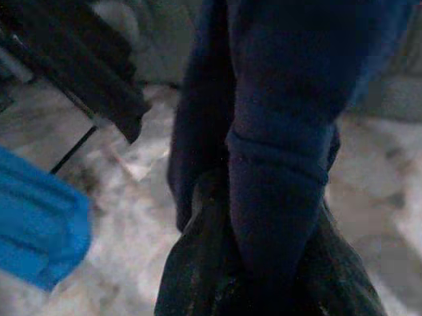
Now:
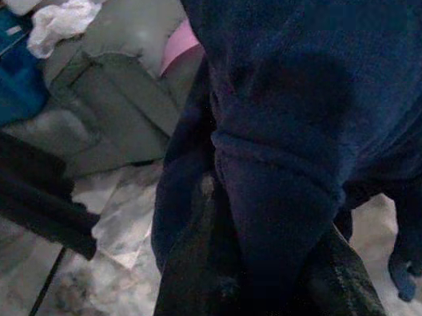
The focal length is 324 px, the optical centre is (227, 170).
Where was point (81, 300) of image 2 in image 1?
[84, 192]
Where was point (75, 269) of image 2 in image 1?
[87, 163]
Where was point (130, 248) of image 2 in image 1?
[144, 162]
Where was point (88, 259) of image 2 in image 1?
[106, 154]
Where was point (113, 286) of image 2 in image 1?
[117, 191]
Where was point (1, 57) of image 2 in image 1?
out of view
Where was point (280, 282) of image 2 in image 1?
on the gripper
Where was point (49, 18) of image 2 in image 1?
out of view
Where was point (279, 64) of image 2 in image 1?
moved
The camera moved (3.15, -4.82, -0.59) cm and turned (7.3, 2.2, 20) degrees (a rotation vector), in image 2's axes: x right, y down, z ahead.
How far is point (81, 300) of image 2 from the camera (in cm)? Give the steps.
Match in image 1: (84, 192)
Lens distortion: small
Corrected for the turn = (84, 192) rotated by (-7.3, -2.2, -20) degrees = (89, 286)
Shift in y = 286 - 300 = -14 px
Pixels from centre = 286 - 170 = 116 px
Depth = (focal length × move down - pixels from centre × move ahead) / shift = (324 × (-4.82) - 116 × (-0.59)) / (-14) = (-1561.68 - (-68.44)) / (-14) = -1493.24 / (-14) = 106.7 cm
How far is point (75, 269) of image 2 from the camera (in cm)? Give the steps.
Match in image 1: (87, 163)
Lens distortion: small
Corrected for the turn = (87, 163) rotated by (-7.3, -2.2, -20) degrees = (84, 256)
Shift in y = 256 - 269 = -13 px
Pixels from centre = 256 - 170 = 86 px
Depth = (focal length × move down - pixels from centre × move ahead) / shift = (324 × (-4.82) - 86 × (-0.59)) / (-13) = (-1561.68 - (-50.74)) / (-13) = -1510.94 / (-13) = 116.2 cm
